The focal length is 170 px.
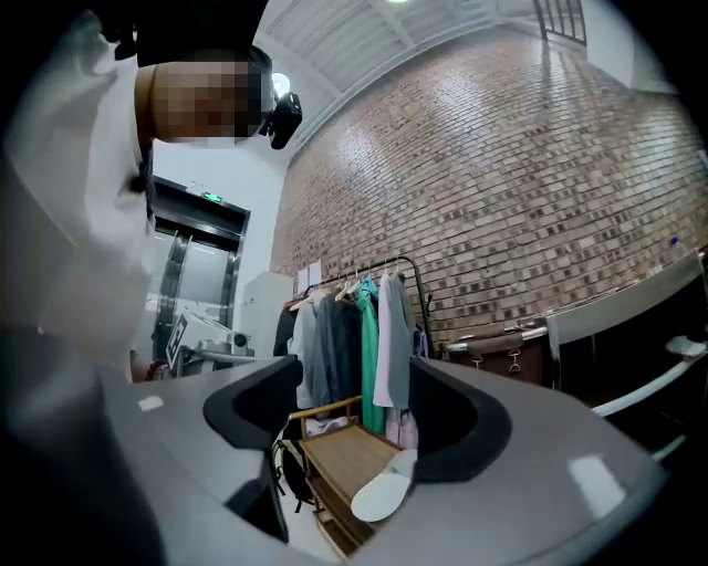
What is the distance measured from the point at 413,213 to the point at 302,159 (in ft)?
9.626

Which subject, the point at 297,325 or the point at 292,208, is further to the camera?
the point at 292,208

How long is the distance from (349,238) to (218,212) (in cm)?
240.8

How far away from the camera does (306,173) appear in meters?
2.498

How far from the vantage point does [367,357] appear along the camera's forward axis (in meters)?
0.712

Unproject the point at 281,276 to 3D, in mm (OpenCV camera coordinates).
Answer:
(-890, -48, 1932)

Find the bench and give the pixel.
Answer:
(341, 448)

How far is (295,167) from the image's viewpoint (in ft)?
9.647

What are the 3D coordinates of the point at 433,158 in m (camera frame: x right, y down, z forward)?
(0.615, -0.967, 1.083)

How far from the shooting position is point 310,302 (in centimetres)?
110.2

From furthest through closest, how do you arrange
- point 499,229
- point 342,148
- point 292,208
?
point 292,208, point 342,148, point 499,229

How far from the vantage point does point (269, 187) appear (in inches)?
115.43

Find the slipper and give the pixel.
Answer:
[381, 493]

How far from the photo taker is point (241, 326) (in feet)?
6.728

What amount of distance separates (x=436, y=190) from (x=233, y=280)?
8.949 feet

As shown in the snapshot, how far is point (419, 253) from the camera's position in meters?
1.065

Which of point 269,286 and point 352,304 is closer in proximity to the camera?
point 352,304

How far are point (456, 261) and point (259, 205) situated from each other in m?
3.258

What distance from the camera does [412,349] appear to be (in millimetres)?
569
